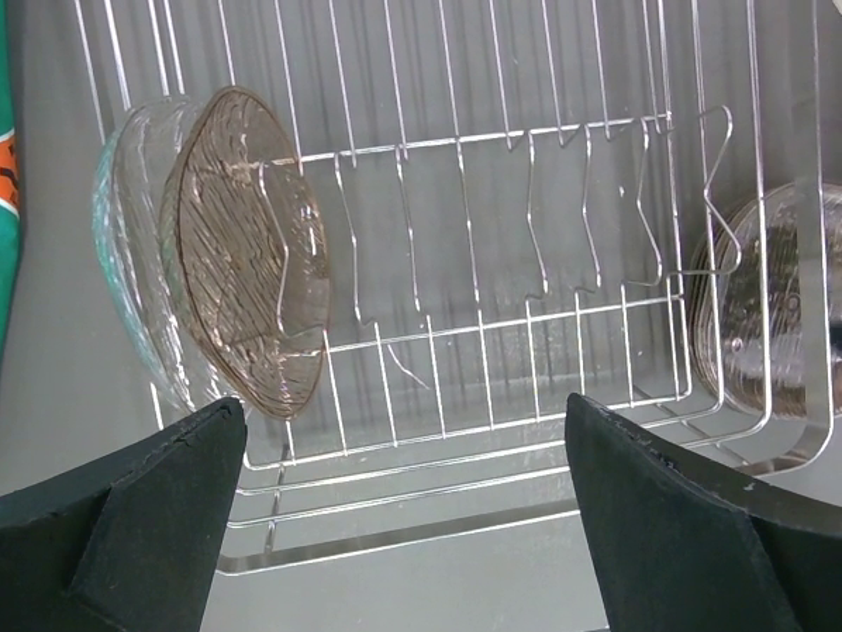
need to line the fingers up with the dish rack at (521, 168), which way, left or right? right
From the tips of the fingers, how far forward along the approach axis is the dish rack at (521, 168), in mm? 223 mm
